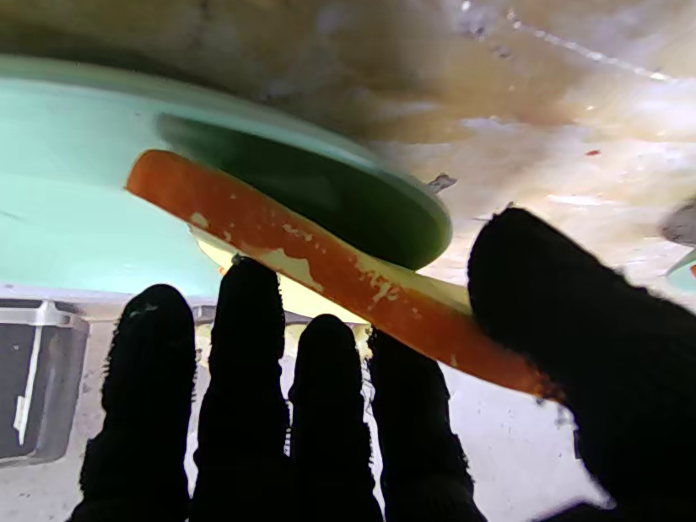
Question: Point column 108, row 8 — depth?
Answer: About 7.2cm.

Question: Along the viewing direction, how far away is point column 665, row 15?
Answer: About 7.4cm.

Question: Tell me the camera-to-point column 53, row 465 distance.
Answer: About 32.4cm.

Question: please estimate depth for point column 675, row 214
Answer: About 18.0cm.

